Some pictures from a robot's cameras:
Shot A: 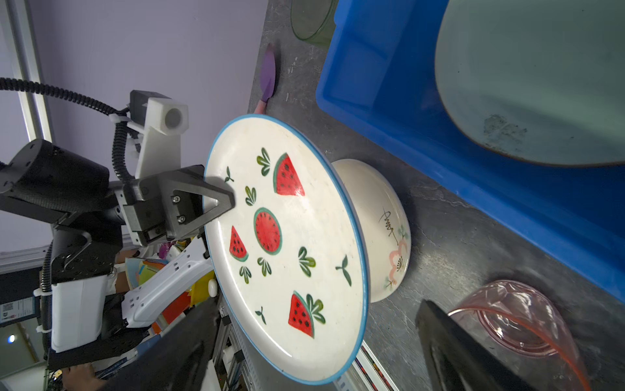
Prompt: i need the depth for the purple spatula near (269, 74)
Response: 49.4 cm or so.

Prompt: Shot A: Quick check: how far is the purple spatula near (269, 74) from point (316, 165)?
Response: About 43.7 cm apart.

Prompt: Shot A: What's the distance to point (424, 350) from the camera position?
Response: Close to 9.0 cm.

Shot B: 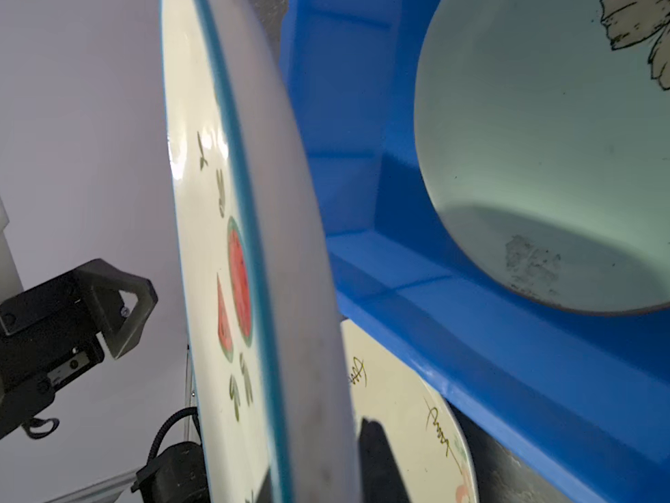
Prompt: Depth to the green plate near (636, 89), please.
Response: Around 21.0 cm.

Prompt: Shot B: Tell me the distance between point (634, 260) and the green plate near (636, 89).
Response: About 7.5 cm apart.

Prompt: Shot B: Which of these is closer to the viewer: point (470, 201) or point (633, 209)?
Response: The nearer one is point (633, 209).

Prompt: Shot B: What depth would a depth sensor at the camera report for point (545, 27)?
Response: 23.8 cm.

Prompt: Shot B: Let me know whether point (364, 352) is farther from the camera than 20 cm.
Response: yes

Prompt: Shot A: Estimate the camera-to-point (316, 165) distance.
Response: The depth is 13.5 cm.

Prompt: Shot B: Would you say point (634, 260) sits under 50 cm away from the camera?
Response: yes

